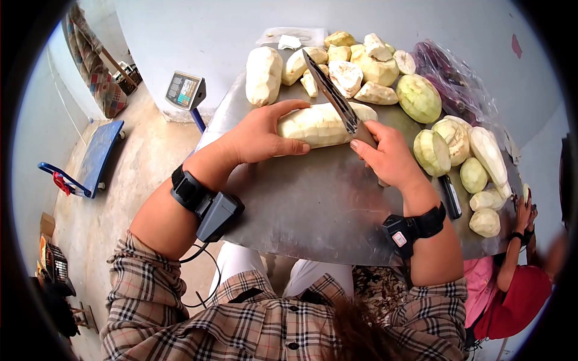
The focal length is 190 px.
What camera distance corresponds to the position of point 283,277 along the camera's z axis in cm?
90.0

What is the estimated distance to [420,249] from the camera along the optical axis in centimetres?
21.0

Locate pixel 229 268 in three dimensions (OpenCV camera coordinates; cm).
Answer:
(-18.8, 26.5, 48.2)

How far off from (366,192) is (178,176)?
0.919 ft

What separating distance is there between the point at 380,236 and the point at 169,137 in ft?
5.42

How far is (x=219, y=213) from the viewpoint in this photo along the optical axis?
0.651 ft

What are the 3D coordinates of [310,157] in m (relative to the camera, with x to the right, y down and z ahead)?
(0.030, -0.039, 0.316)

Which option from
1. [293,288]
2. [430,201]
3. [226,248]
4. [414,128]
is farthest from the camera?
[226,248]

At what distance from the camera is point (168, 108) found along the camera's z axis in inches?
47.10

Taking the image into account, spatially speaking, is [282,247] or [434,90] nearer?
[282,247]

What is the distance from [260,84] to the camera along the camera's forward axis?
30.4cm

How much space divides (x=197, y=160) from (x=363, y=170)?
0.26 meters

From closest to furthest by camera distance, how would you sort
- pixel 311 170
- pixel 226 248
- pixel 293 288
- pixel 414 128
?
pixel 311 170 → pixel 414 128 → pixel 293 288 → pixel 226 248

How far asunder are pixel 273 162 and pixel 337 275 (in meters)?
0.38

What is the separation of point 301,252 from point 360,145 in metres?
0.17

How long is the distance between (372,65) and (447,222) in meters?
0.37

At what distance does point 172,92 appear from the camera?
638 millimetres

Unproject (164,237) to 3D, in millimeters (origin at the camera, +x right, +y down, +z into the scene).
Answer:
(-158, 71, 179)

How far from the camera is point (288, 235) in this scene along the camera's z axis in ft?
0.82

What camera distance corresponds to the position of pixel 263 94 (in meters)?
0.31

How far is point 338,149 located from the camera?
12.91 inches

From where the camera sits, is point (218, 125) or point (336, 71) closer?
point (218, 125)

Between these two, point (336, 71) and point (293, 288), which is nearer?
point (336, 71)
